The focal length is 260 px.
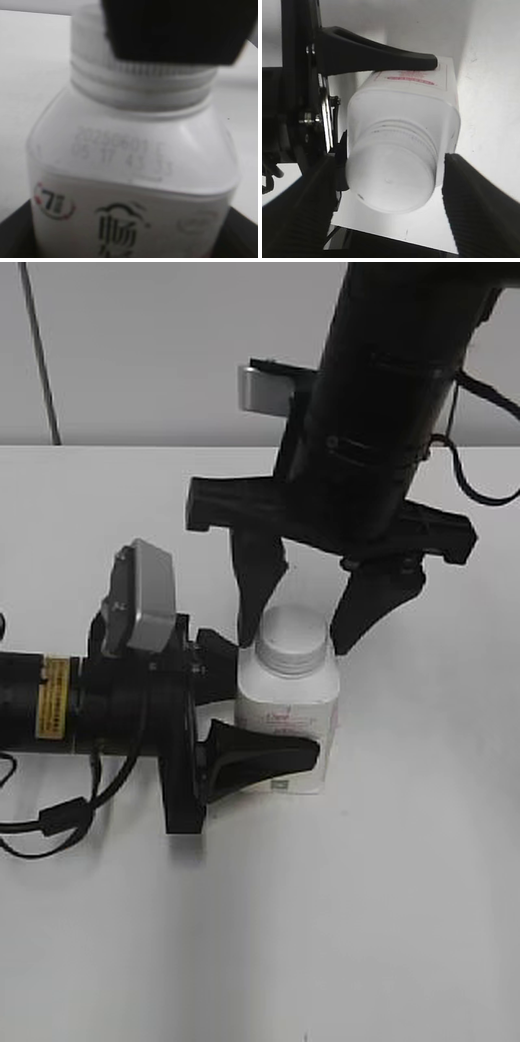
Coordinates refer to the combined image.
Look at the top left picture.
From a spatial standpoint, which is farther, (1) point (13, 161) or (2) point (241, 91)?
(2) point (241, 91)

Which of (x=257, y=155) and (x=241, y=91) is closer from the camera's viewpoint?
(x=257, y=155)

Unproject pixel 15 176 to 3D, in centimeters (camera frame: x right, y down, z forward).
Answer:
(-7.0, 2.9, 16.3)

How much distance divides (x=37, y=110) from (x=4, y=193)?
3.58 inches

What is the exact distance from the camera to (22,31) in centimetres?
38.5

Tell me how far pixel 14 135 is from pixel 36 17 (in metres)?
0.342

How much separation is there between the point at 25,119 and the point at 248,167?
171mm

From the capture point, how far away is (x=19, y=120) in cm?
21.0

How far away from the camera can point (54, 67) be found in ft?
0.984

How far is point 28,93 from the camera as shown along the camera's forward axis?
24.7cm

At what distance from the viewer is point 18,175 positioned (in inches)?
6.47

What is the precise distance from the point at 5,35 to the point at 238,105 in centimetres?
31.8

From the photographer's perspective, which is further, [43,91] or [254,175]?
[43,91]

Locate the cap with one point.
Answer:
(90, 37)

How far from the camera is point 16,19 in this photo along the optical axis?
1.419ft

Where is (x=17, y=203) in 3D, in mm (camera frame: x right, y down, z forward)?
(-62, 41, 146)

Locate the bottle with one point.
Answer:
(131, 177)

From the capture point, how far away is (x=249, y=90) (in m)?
0.294

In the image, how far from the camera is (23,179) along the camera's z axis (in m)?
0.163
